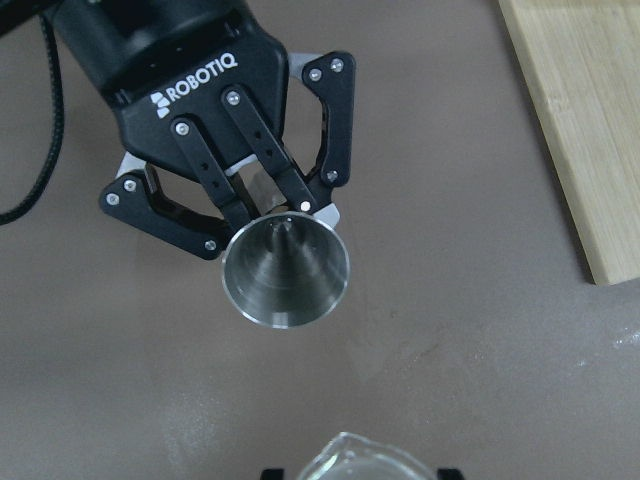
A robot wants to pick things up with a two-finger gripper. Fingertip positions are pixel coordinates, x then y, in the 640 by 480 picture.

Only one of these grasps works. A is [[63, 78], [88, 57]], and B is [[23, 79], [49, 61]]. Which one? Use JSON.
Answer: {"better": "A", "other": "misses"}

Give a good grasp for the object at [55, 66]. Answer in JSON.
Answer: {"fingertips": [[50, 126], [77, 154]]}

